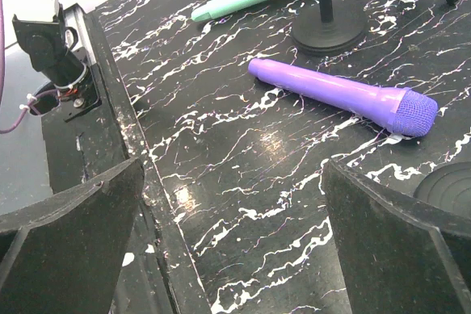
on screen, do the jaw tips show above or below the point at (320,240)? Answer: above
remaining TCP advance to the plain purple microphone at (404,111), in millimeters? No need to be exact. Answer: 128
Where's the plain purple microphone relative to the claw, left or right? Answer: right
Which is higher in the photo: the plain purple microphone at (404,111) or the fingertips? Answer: the plain purple microphone at (404,111)
